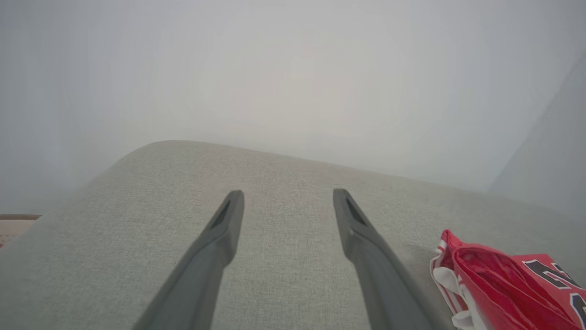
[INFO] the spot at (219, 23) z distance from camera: 49 cm
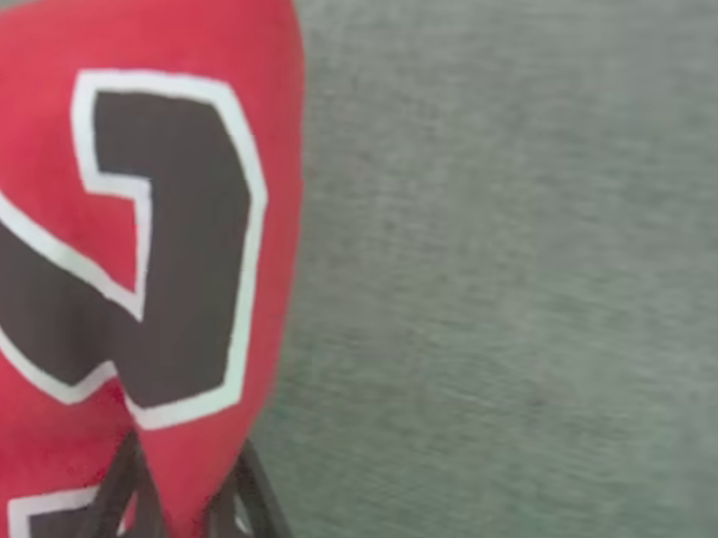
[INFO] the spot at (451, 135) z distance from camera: 15 cm
